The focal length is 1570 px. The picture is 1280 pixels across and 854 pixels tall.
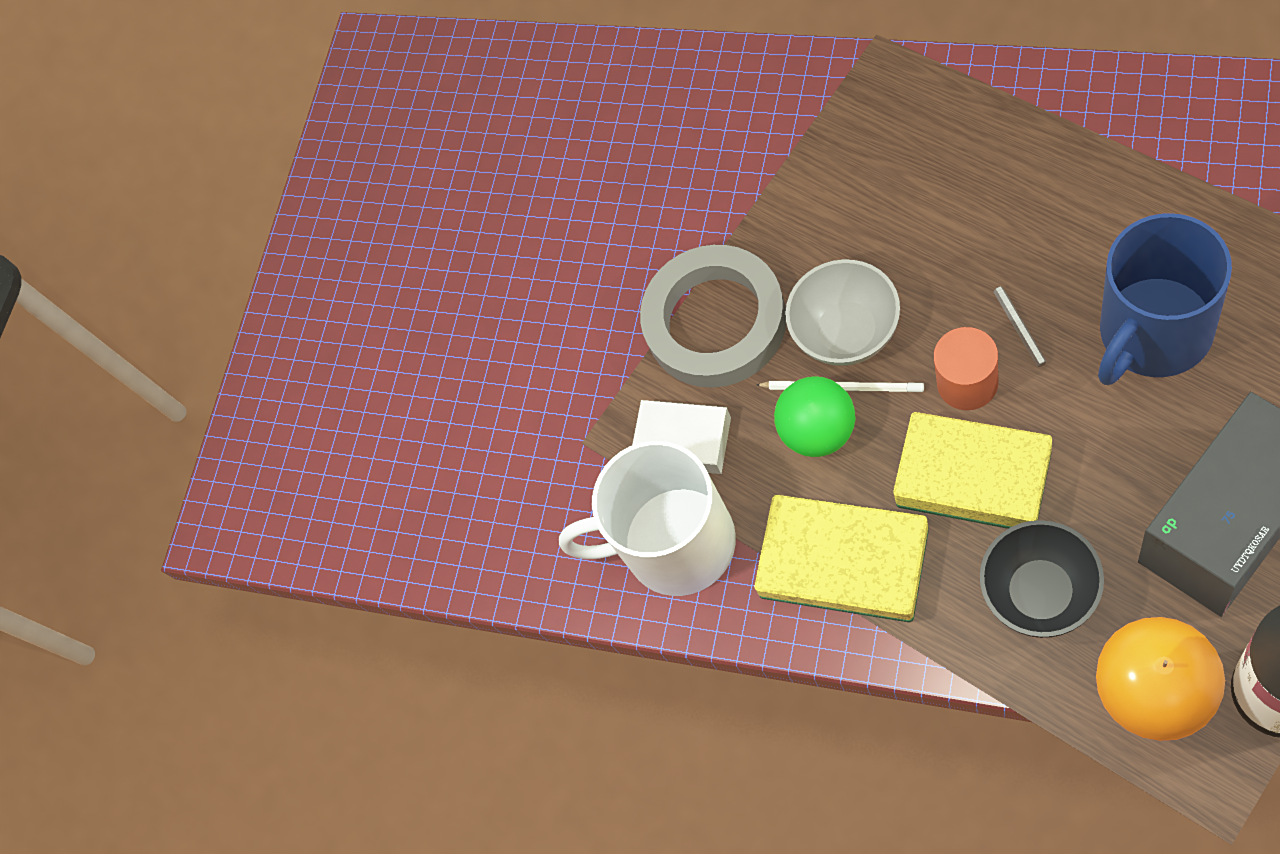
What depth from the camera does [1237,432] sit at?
1.05 metres

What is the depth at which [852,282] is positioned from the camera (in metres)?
1.22

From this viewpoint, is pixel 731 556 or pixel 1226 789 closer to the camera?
pixel 1226 789

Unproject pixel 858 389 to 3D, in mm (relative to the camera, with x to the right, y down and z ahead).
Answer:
(167, -29, 1201)

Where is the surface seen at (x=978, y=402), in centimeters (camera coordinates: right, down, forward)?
(25.2, -1.8, 116.9)

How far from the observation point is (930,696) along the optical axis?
111.1 cm

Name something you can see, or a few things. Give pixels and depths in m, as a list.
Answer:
- bowl (843, 312): 1.228 m
- box (686, 429): 1.201 m

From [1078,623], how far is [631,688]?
3.446 feet

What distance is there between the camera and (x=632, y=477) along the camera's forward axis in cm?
115.6

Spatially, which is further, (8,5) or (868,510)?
(8,5)

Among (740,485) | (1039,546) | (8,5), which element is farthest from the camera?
(8,5)

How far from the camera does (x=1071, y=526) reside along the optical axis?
1.13 m

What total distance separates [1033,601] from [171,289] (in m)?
1.71

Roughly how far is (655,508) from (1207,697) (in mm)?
418

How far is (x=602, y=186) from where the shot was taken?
1326 mm

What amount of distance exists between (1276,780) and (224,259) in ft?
5.46

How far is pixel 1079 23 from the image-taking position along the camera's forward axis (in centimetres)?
227.1

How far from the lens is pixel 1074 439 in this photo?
1.15 metres
